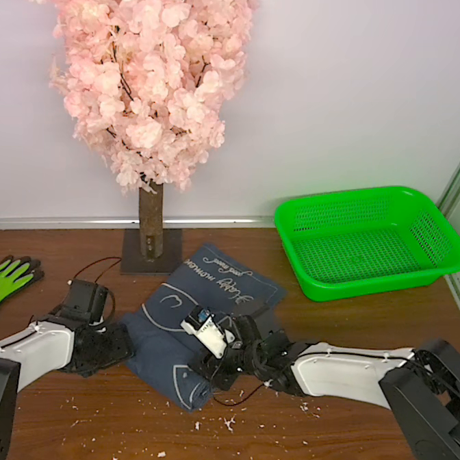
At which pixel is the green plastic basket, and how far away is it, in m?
(372, 241), 1.186 m
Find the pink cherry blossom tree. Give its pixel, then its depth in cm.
(144, 46), 68.0 cm
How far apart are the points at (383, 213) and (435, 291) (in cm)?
22.4
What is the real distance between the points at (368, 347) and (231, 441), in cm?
35.9
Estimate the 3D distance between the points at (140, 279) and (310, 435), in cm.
48.3
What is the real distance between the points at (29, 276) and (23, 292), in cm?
4.0
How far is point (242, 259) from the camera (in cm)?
116.2
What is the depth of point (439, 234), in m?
1.113
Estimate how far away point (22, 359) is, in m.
0.571
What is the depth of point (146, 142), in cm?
74.7
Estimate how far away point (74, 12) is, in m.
0.706
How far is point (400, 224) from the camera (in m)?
1.194
